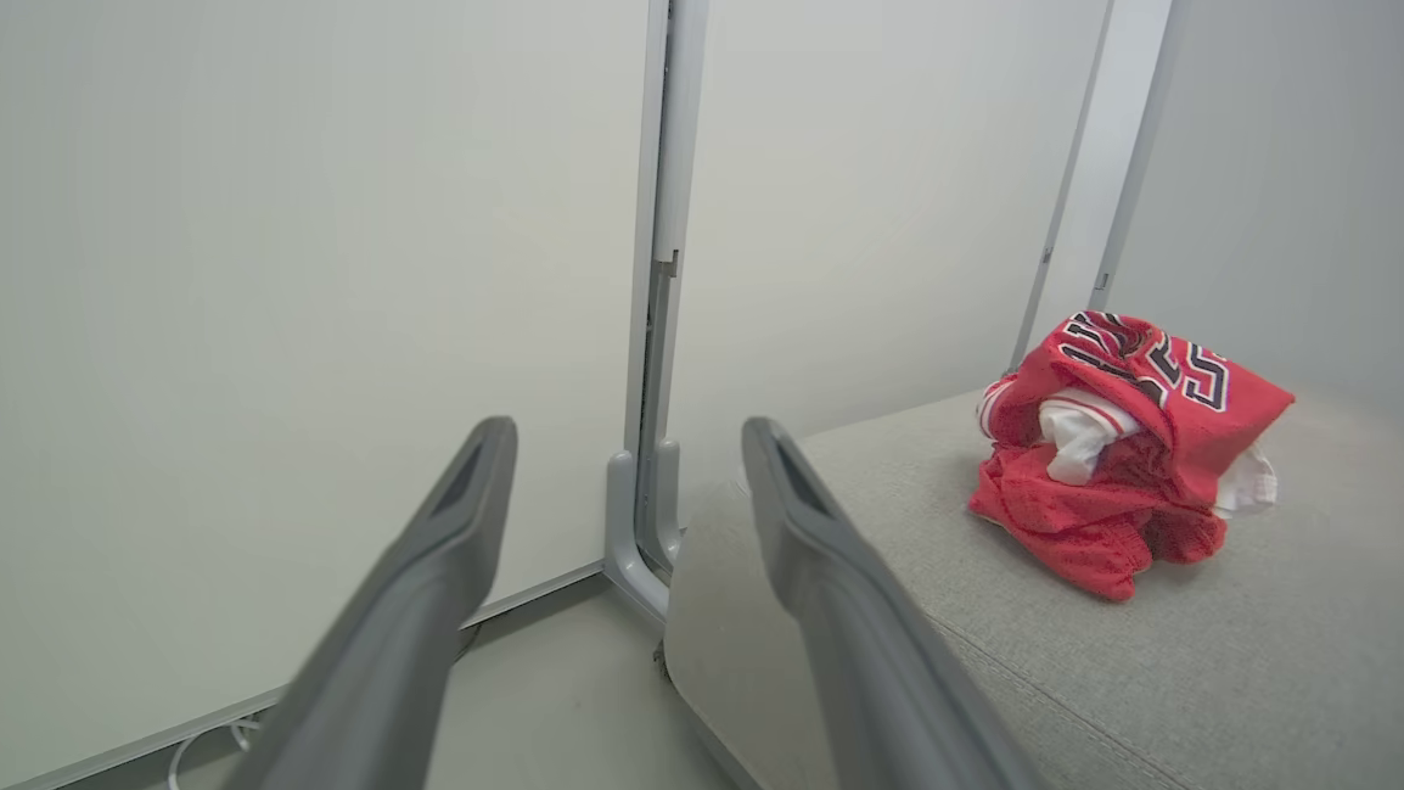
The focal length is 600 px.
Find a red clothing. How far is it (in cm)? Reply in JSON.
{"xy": [1202, 403], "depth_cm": 34.7}
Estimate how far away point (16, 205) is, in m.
0.38
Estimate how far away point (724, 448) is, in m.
0.93
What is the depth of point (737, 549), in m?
0.51
